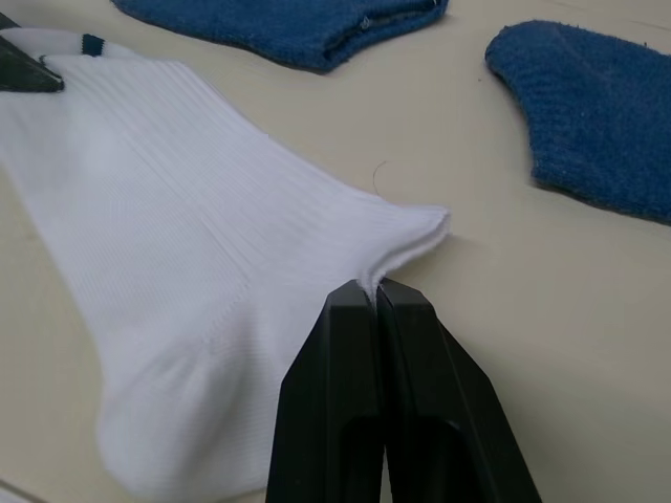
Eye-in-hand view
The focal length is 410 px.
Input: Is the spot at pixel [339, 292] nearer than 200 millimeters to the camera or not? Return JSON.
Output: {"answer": true}
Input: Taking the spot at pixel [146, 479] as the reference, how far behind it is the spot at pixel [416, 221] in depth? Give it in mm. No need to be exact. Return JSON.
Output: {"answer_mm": 34}
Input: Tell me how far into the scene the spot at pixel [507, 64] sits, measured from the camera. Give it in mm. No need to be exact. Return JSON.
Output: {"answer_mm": 158}
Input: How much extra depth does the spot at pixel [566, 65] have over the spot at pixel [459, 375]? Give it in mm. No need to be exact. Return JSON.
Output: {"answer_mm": 88}
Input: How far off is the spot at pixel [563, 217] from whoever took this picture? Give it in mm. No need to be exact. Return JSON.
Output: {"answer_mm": 132}
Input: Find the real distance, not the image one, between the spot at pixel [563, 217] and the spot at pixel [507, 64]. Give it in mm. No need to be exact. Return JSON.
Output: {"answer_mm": 68}
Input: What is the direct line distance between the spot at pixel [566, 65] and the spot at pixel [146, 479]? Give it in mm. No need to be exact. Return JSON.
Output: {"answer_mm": 185}
